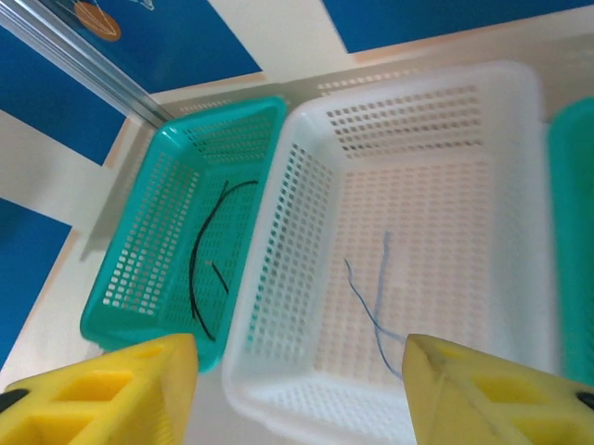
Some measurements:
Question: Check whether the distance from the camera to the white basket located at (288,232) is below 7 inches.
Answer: No

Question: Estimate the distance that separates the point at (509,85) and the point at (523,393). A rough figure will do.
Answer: approx 13 inches

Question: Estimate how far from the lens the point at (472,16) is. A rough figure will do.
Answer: I'd estimate 13 inches.

